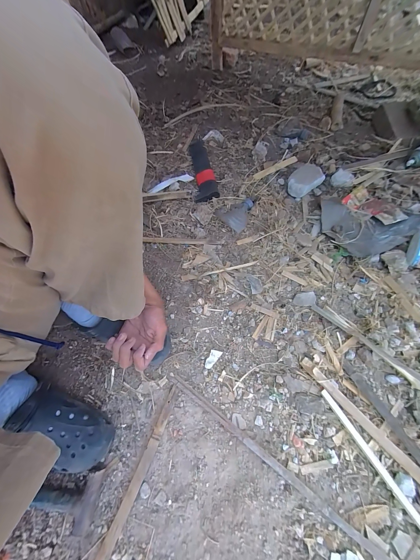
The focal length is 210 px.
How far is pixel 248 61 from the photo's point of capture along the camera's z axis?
1050 millimetres

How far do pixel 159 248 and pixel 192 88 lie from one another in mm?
826

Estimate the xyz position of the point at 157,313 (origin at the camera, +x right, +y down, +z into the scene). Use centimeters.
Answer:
(-10.9, 7.0, 44.1)

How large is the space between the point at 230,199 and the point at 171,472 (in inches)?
27.36

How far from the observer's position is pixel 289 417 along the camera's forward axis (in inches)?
17.45

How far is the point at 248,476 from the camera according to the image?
15.92 inches

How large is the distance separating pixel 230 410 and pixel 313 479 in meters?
0.19

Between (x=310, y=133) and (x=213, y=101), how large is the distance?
0.42 m

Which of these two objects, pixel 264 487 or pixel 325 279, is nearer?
pixel 264 487

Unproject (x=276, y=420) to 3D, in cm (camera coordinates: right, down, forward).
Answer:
(13.8, 29.1, 44.3)

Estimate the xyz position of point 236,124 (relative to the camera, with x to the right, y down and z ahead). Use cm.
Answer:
(10.5, -62.1, 85.1)

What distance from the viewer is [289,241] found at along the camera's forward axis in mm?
616

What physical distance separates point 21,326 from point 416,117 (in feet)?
4.14

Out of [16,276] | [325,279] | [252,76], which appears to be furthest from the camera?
[252,76]

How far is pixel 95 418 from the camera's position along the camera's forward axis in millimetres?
416

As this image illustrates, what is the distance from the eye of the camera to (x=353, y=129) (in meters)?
0.87

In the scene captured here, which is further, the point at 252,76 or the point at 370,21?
the point at 252,76

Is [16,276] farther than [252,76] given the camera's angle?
No

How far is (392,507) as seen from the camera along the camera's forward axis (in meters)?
0.38

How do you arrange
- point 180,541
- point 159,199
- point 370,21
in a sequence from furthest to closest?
point 370,21 → point 159,199 → point 180,541

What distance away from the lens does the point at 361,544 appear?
352 mm

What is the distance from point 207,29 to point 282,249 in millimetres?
1499

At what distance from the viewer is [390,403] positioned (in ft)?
1.49
